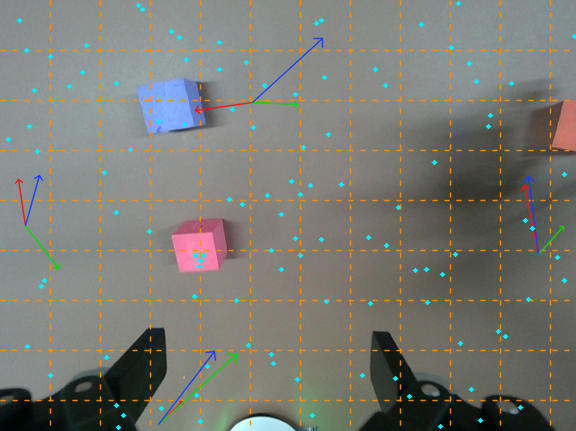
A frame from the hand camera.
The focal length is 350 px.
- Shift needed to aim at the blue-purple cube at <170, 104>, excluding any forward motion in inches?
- Left by 5.5 inches, then up by 7.2 inches.
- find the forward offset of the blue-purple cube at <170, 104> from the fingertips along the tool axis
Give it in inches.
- 11.3 inches.
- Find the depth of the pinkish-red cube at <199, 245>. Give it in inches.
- 19.5 inches.
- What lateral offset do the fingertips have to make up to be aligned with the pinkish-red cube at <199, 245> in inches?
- Left by 4.7 inches.
